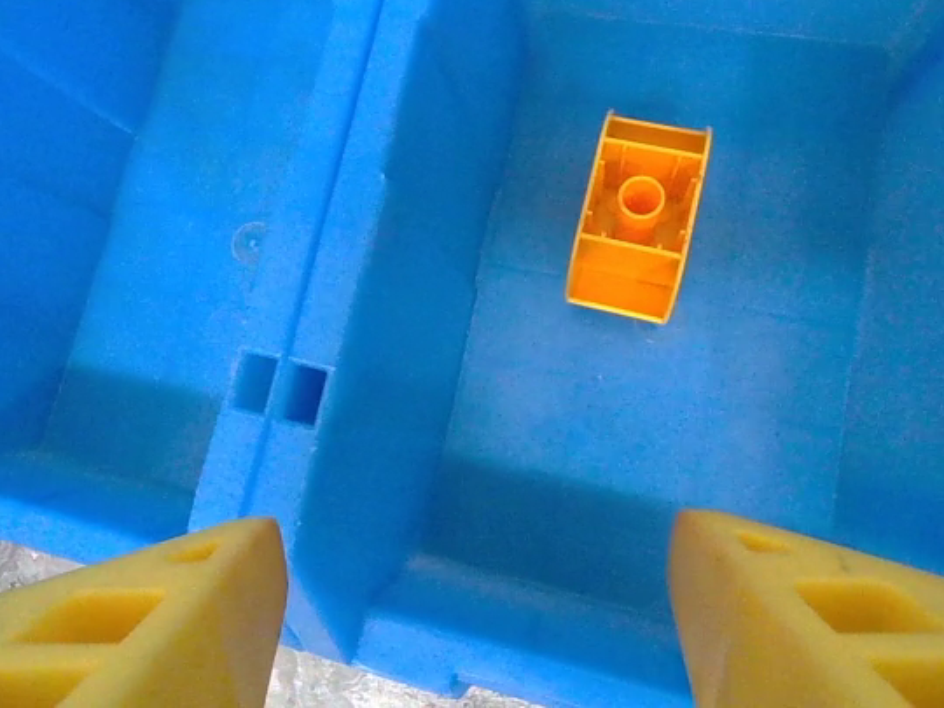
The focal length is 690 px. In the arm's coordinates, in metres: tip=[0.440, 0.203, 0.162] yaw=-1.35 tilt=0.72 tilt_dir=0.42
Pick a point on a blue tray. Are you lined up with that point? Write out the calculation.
Blue tray: at (381, 219)
Going straight down, the gripper lands at: (548, 503)
Gap right in the image ~ -0.024 m
Gap up in the image ~ 0.062 m
Image right, in the arm's axes = (cos(yaw), sin(yaw)) = (cos(-1.35), sin(-1.35)) = (0.219, -0.976)
Image up, in the arm's axes = (-sin(yaw), cos(yaw)) = (0.976, 0.219)
Move = gap right * image right + gap up * image up = -0.024 * (0.219, -0.976) + 0.062 * (0.976, 0.219) = (0.055, 0.037) m
Target = tip + move = (0.440, 0.203) + (0.055, 0.037) = (0.495, 0.240) m
Distance to move = sqrt(0.055**2 + 0.037**2) = 0.066 m
Lined up (within 0.02 m)? 0.066 >= 0.02, so no
